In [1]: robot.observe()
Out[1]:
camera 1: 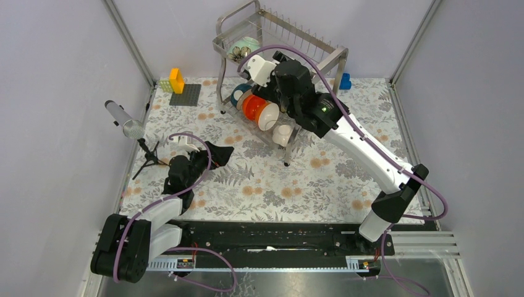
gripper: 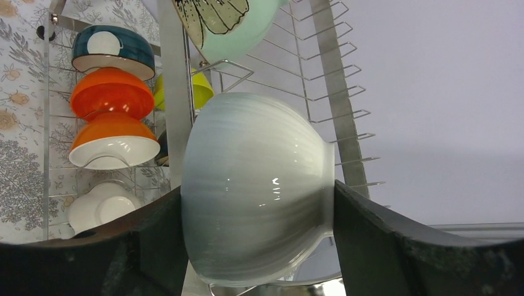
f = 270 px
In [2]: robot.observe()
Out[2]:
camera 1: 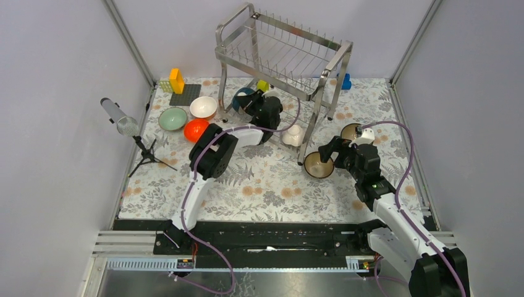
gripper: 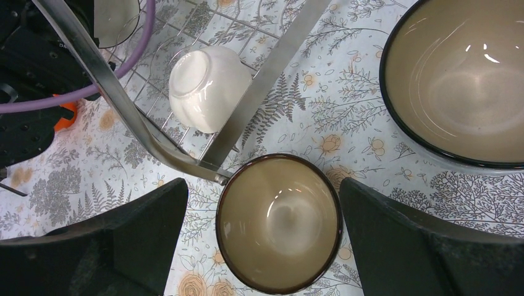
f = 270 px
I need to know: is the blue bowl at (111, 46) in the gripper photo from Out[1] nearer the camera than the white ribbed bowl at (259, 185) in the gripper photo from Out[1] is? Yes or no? No.
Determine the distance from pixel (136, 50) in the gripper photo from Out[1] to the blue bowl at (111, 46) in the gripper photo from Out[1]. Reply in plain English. The vector from pixel (136, 50) in the gripper photo from Out[1] to the blue bowl at (111, 46) in the gripper photo from Out[1] has a length of 3.3 centimetres.
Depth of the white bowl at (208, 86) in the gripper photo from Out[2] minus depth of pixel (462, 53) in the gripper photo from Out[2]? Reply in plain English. The white bowl at (208, 86) in the gripper photo from Out[2] is more remote from the camera than pixel (462, 53) in the gripper photo from Out[2] by 7.1 centimetres.
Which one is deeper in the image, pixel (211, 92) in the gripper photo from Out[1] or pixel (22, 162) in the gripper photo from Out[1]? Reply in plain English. Of pixel (22, 162) in the gripper photo from Out[1] and pixel (211, 92) in the gripper photo from Out[1], the more distant from the viewpoint is pixel (211, 92) in the gripper photo from Out[1].
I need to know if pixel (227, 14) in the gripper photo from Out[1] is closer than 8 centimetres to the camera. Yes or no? No.
